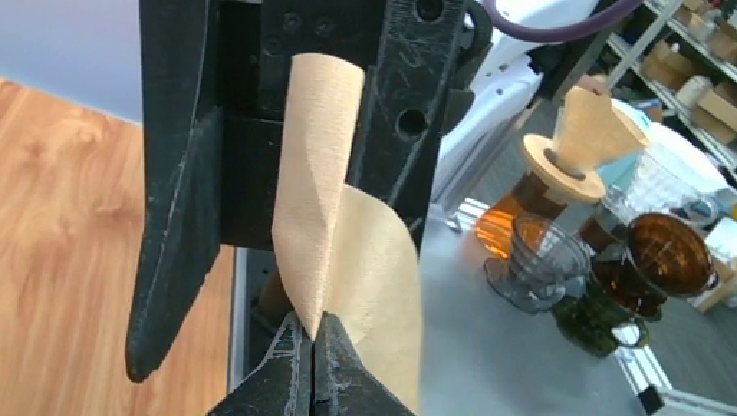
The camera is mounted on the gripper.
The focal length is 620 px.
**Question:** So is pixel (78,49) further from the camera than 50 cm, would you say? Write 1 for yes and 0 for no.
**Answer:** 1

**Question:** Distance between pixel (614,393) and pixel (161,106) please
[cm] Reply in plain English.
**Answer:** They're about 70.5 cm apart.

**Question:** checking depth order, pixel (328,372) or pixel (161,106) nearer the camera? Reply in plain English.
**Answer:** Going with pixel (328,372).

